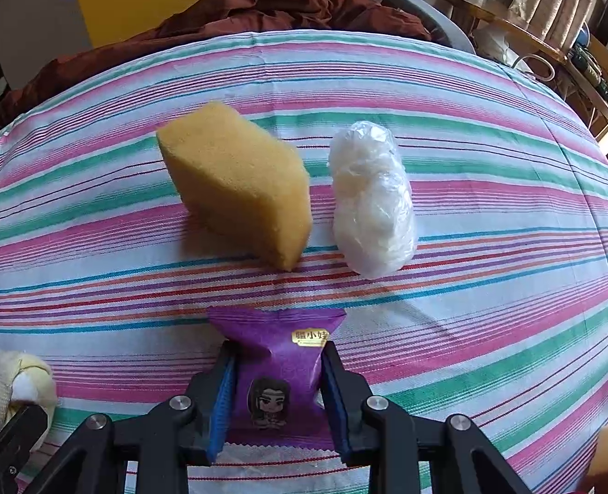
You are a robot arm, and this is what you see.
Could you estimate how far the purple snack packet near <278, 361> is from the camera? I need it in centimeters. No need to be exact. 9 cm.
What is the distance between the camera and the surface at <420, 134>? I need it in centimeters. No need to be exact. 19 cm.
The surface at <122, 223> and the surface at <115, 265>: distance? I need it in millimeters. 27 mm.
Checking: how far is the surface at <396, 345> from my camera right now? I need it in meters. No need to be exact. 0.13 m.
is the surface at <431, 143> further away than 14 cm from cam Yes.
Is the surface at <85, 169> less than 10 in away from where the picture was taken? Yes.
